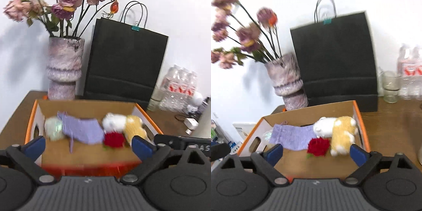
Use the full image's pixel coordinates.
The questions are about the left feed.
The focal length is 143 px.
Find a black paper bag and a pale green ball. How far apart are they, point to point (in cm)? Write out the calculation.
Black paper bag: at (124, 65), depth ≈ 46.4 cm
Pale green ball: at (53, 128), depth ≈ 33.0 cm
Difference in the image plane ≈ 27.8 cm
Depth difference = 46.4 - 33.0 = 13.4 cm
Total distance = sqrt(difference in the image plane^2 + depth difference^2) = sqrt(27.8^2 + 13.4^2) = 30.9 cm
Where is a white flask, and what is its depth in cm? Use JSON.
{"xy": [209, 117], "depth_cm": 29.6}
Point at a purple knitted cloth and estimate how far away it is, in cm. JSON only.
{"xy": [82, 129], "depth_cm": 39.6}
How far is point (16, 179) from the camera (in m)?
0.05
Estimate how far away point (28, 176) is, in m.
0.06
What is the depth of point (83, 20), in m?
0.48
